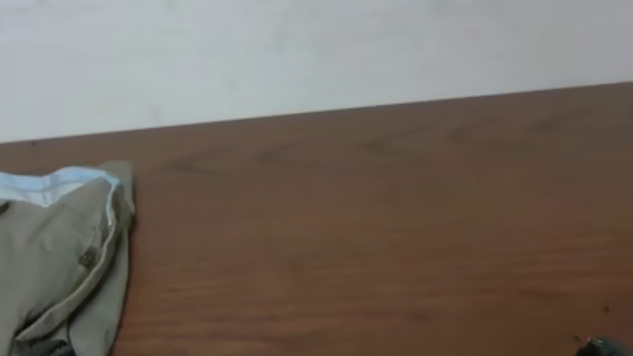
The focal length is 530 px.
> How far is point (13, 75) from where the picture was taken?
55.8 centimeters.
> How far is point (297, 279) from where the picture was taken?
37.7 centimeters.
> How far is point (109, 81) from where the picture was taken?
57.8 centimeters.
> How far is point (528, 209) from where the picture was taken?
44.4 centimeters.
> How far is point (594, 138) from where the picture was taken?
55.6 centimeters.
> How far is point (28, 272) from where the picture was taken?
32.0 centimeters.
